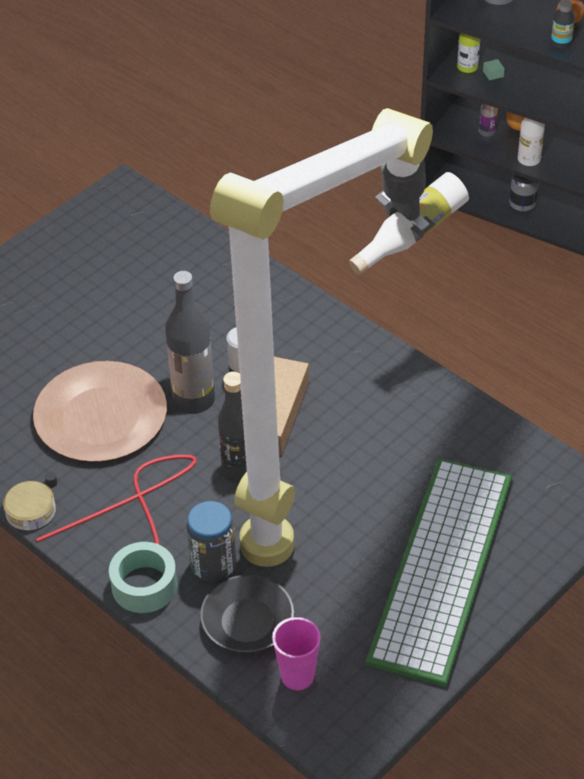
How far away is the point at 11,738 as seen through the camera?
11.068 ft

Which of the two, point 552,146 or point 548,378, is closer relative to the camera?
point 548,378

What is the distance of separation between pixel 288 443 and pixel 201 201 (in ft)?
5.349

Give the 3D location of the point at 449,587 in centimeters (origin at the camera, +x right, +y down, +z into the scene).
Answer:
(25.3, 32.0, 271.5)

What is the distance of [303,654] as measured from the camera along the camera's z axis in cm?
262.4

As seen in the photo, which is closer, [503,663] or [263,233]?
[263,233]

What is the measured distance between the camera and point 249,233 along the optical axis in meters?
2.217

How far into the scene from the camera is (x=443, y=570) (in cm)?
273.7

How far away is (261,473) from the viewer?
261.5 centimetres

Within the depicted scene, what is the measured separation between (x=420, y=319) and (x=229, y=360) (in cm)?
125.2

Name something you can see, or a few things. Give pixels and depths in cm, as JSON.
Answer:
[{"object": "cup", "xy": [296, 651], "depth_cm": 262.1}, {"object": "bottle", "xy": [400, 226], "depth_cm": 279.2}]

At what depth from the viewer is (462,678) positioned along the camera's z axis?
2620 millimetres

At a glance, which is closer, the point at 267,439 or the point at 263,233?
the point at 263,233

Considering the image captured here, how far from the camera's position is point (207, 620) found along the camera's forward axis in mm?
2678

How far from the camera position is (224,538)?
8.773 feet

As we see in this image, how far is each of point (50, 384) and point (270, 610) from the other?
0.629 m

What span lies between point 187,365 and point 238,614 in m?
0.460

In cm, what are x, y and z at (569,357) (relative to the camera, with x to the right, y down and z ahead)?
(66.9, -7.6, 404.6)
